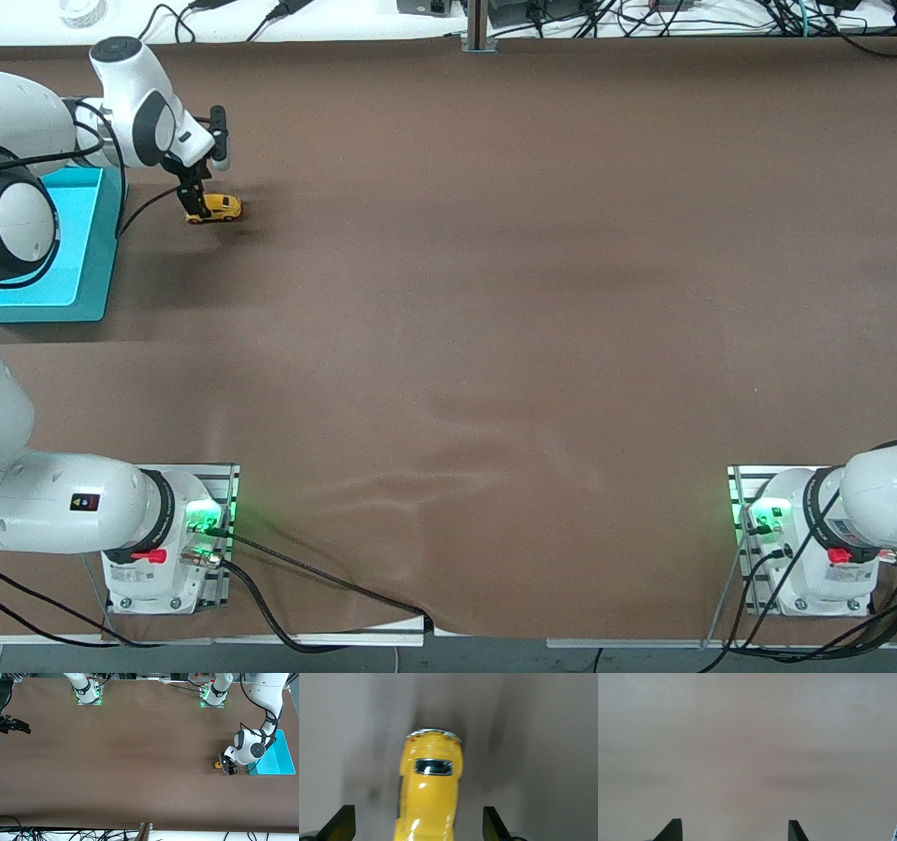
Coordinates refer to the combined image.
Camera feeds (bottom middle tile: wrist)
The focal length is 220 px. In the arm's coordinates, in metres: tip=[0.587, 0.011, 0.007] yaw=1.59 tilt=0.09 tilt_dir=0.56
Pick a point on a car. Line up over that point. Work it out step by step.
Car: at (429, 794)
Spot straight below the gripper: (419, 811)
Gap right in the picture ≈ 0.006 m
Gap up in the picture ≈ 0.023 m
Picture right, in the arm's axes = (cos(yaw), sin(yaw)) = (cos(1.59), sin(1.59)) = (-0.019, 1.000)
Picture up, in the arm's axes = (-sin(yaw), cos(yaw)) = (-1.000, -0.019)
Move = gap right * picture right + gap up * picture up = 0.006 * (-0.019, 1.000) + 0.023 * (-1.000, -0.019) = (-0.023, 0.006) m
Goal = tip + move = (0.587, 0.011) + (-0.023, 0.006) = (0.564, 0.017) m
Distance to move = sqrt((-0.023)^2 + 0.006^2) = 0.024 m
Lined up already (within 0.02 m)? 0.024 >= 0.02, so no
